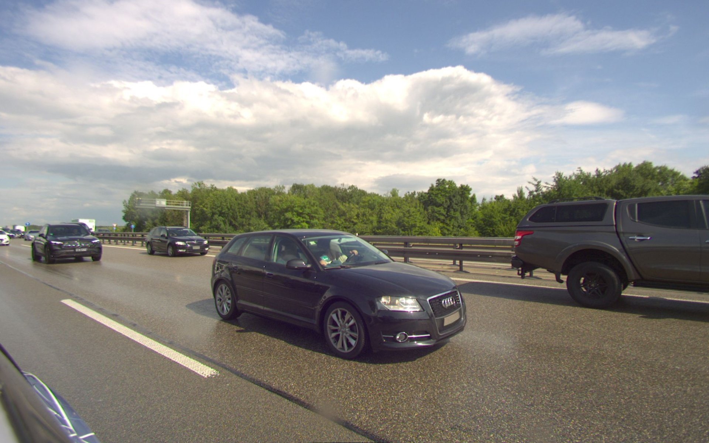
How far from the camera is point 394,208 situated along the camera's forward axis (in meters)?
67.3

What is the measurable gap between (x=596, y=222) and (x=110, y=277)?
12376mm

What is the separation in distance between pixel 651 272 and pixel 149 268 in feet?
45.8

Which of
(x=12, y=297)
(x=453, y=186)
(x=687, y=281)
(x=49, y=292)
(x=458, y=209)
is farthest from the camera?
(x=453, y=186)

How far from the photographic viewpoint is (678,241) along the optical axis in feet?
18.1

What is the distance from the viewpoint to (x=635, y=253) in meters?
5.87

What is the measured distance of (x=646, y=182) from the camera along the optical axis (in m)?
46.3

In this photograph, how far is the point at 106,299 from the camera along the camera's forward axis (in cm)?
756

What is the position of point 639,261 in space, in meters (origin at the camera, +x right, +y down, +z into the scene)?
(4.61, 0.63, 5.84)

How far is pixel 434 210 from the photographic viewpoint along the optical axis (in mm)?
64326

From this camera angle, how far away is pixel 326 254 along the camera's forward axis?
19.9 feet

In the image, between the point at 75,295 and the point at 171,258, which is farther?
the point at 171,258

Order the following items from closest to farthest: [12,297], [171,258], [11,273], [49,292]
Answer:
1. [12,297]
2. [49,292]
3. [11,273]
4. [171,258]

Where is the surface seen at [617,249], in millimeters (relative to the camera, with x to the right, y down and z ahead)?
(4383, 465, 6012)

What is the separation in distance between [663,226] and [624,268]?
0.82 m

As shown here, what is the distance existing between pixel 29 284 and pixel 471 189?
217 feet

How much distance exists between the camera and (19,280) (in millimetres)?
10681

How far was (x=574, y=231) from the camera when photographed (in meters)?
6.46

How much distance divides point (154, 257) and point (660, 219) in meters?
19.3

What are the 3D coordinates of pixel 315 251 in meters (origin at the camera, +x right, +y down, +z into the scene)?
(-0.55, 0.49, 5.97)

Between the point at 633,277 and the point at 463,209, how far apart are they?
6046 cm

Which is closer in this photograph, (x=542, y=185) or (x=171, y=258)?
(x=171, y=258)

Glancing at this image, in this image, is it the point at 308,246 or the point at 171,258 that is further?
the point at 171,258
